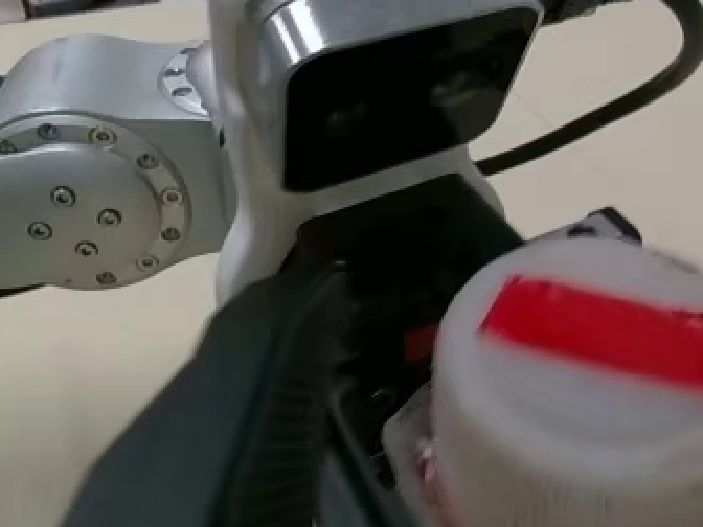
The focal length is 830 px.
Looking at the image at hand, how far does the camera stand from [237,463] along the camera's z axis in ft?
0.223

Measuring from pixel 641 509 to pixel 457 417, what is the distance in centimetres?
2.2

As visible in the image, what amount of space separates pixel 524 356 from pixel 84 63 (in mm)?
174

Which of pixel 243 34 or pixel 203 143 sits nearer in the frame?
pixel 243 34

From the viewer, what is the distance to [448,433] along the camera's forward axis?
0.097 meters

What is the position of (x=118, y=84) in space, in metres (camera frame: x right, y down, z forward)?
(-0.061, -0.047, 0.223)

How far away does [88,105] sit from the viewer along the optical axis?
0.214m

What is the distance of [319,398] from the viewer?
0.285 ft

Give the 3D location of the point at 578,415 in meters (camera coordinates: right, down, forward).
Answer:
(0.025, 0.017, 0.089)

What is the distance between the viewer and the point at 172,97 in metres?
0.222

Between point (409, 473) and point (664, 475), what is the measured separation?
4.5 centimetres

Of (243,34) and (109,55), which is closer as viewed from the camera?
(243,34)

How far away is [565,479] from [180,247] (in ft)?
0.549

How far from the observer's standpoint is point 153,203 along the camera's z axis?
0.736 feet

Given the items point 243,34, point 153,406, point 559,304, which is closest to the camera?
point 153,406

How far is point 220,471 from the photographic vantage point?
67mm

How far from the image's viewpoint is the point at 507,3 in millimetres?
122

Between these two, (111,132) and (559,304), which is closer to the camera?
(559,304)

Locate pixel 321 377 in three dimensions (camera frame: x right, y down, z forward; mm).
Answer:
(-3, 12, 88)

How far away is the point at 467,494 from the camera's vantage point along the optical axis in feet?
0.317

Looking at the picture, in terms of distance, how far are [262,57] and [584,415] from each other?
0.074m

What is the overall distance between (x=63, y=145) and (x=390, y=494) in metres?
0.135

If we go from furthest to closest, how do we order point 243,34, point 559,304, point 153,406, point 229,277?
point 229,277
point 243,34
point 559,304
point 153,406
